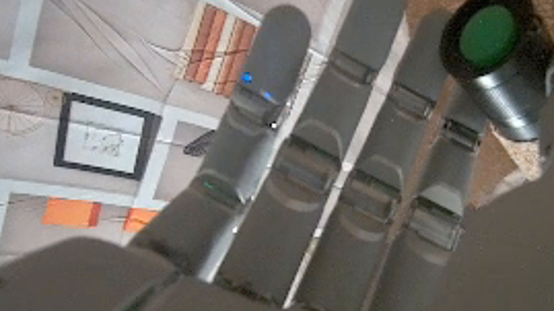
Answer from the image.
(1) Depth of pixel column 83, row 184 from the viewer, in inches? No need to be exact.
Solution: approximately 27 inches
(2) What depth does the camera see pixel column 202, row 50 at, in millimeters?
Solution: approximately 679 millimeters
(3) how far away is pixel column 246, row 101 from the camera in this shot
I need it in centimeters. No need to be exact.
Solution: approximately 13 centimeters
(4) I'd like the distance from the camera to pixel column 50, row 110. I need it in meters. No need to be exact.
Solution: approximately 0.64 meters
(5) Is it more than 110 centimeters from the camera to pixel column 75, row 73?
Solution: no
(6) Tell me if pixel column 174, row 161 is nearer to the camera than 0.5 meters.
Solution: no
